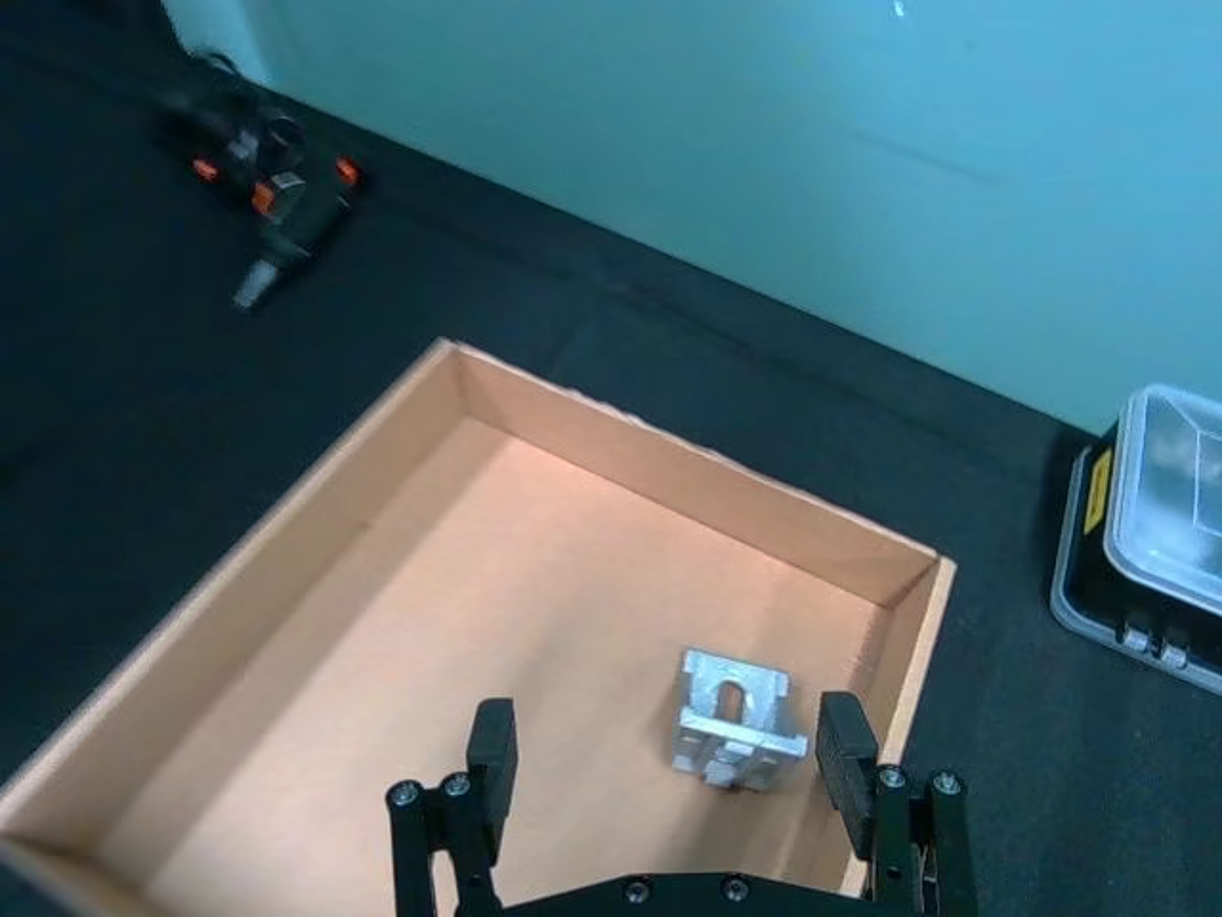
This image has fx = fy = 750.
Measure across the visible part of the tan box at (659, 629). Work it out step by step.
Actual span ≈ 23.1 cm
Endpoints: (157, 629), (936, 629)
Span in pixels = 936 - 157 = 779 px
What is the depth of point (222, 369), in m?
0.330
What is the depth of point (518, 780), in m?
0.232
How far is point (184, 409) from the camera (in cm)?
31.5
